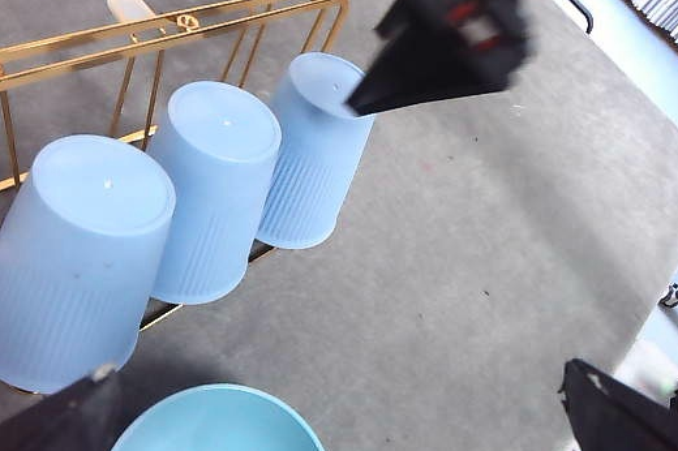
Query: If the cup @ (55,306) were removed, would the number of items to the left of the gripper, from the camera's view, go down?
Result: yes
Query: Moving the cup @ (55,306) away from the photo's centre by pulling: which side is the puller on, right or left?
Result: left
